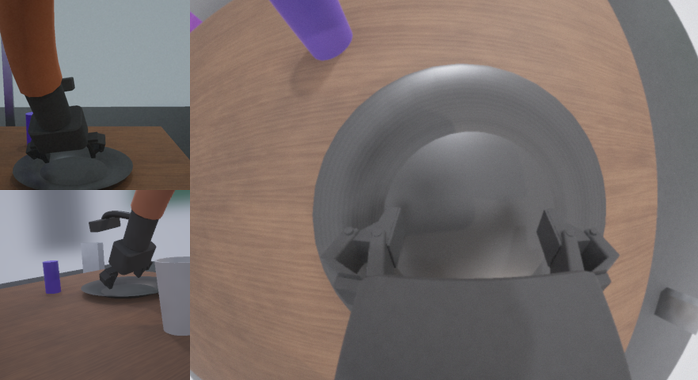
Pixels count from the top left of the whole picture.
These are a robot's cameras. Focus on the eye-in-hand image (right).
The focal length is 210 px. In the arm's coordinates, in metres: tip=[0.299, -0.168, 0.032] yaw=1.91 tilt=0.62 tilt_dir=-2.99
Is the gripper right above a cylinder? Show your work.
Cylinder: pixel (312, 12)
Where the gripper would land if lowered vertically: (466, 215)
Error right in the picture ≈ -0.103 m
Error up in the picture ≈ 0.122 m
Picture right, in the arm's axes = (cos(yaw), sin(yaw)) = (cos(1.91), sin(1.91)) = (-0.333, 0.943)
Picture up, in the arm's axes = (-sin(yaw), cos(yaw)) = (-0.943, -0.333)
Move = error right * picture right + error up * picture up = -0.103 * (-0.333, 0.943) + 0.122 * (-0.943, -0.333) = (-0.081, -0.138) m
Target = tip + move = (0.299, -0.168) + (-0.081, -0.138) = (0.218, -0.306) m
Distance to move = sqrt((-0.081)^2 + (-0.138)^2) = 0.160 m
Lined up (within 0.02 m)? 0.160 >= 0.02, so no
